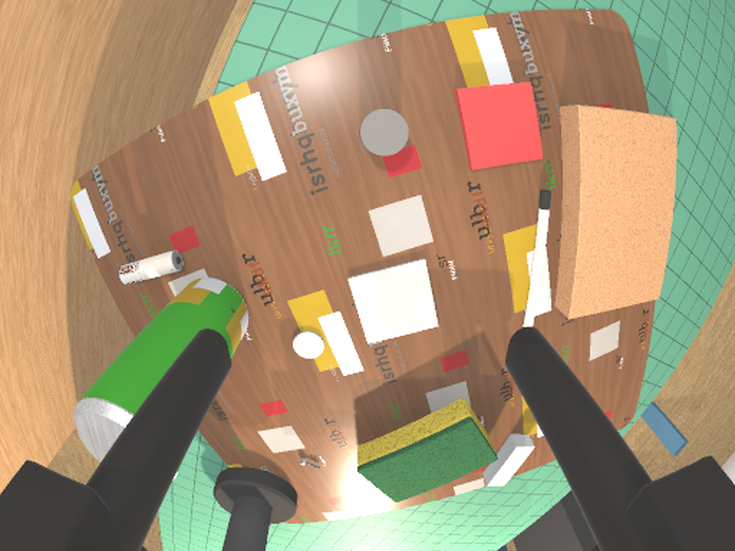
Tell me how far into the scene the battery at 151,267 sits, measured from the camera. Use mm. Approx. 202 millimetres.
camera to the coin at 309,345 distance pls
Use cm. Approx. 24.0 centimetres.
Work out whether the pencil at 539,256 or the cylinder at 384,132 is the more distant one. The pencil.
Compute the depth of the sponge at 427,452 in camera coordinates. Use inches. Approx. 9.9 inches.
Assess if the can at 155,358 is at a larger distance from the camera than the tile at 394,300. No.
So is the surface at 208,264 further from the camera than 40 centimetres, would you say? No.
